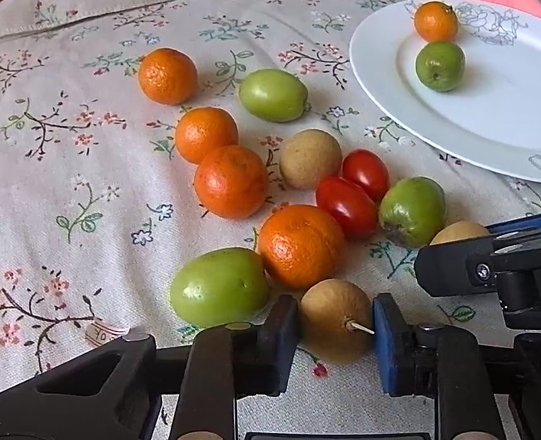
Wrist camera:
[request] the depth at pixel (371, 342)?
[reply] 0.141 m.
[request] depth of pixel (503, 367)
[reply] 0.086 m.
[request] Tell me the distance between the camera and pixel (360, 106).
[reply] 0.257 m.
[request] Depth estimate for pixel (79, 74), please.
[reply] 0.273 m.
[request] Check which of pixel (332, 107) and pixel (130, 204) is farther from the camera.
[reply] Pixel (332, 107).
[request] Any idea how far pixel (79, 74) is from pixel (371, 342)?
[reply] 0.240 m.
[request] Please report the distance between the lens and pixel (1, 114).
[reply] 0.252 m.
[request] Estimate the real-world distance between pixel (503, 367) and pixel (1, 114).
[reply] 0.288 m.
